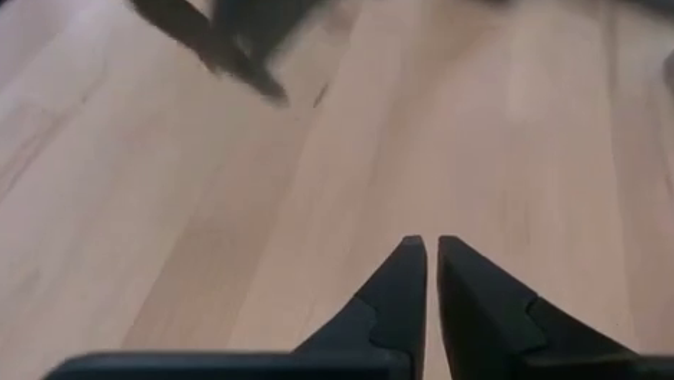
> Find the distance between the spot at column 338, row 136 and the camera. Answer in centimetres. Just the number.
32.7
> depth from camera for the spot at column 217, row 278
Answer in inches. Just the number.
10.2
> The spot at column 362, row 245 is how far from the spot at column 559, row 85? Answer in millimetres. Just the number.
247
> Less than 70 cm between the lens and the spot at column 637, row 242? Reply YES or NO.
YES.
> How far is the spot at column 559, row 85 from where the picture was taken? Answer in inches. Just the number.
15.5
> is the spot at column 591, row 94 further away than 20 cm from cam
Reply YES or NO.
YES.
